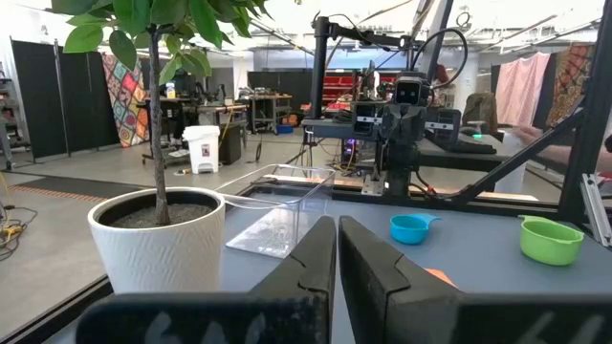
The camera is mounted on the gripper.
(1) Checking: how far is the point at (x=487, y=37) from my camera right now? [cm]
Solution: 438 centimetres
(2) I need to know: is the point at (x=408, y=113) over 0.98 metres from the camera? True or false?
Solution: false
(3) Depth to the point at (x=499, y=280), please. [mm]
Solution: 448 millimetres
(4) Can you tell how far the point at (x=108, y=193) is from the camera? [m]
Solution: 3.19 metres
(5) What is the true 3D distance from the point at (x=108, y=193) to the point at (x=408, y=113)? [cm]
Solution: 351 centimetres
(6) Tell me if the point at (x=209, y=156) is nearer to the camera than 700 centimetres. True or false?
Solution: true
